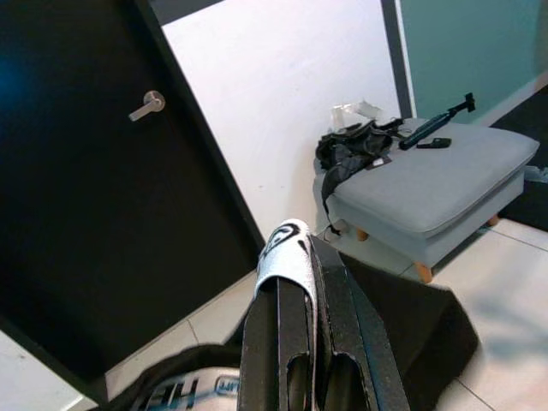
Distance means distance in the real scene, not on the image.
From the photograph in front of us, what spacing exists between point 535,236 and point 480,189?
1.236 ft

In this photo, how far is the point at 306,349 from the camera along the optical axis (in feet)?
0.220

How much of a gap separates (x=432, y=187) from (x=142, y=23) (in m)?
0.913

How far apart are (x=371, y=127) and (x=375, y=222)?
339mm

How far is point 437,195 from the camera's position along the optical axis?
3.087 feet

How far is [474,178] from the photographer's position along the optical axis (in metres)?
0.953

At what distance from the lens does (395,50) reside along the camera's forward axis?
130.2 centimetres

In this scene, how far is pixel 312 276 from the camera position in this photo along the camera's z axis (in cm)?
8.3

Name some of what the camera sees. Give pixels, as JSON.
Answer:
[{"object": "dark door", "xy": [94, 171]}]

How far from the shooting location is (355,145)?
1.174 m

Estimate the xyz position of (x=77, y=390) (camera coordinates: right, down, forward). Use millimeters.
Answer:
(-641, 629, 1114)

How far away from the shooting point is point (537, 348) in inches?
34.41

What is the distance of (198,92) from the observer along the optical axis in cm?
103.4

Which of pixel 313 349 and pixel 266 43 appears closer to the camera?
pixel 313 349

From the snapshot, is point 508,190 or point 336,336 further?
point 508,190

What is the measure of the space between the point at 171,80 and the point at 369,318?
3.483 ft

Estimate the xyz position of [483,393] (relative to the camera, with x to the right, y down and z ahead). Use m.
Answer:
(0.514, 0.481, 0.841)
